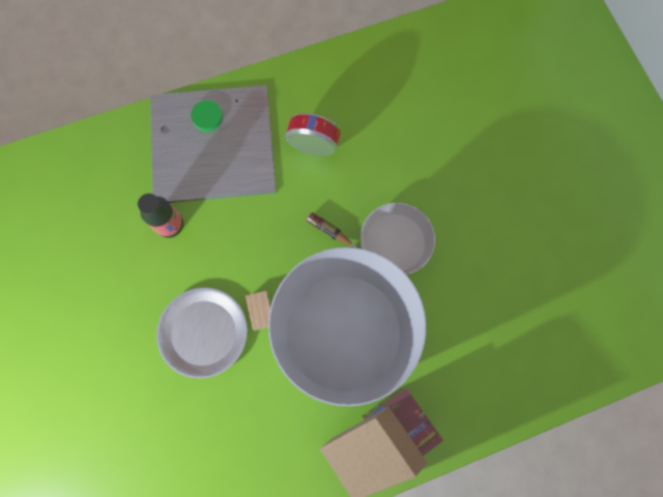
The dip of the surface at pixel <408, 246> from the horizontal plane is 0°.
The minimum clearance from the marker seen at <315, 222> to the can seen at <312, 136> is 9.8 cm.
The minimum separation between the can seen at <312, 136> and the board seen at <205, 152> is 3.3 cm.
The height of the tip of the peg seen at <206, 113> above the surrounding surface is 1.1 cm.
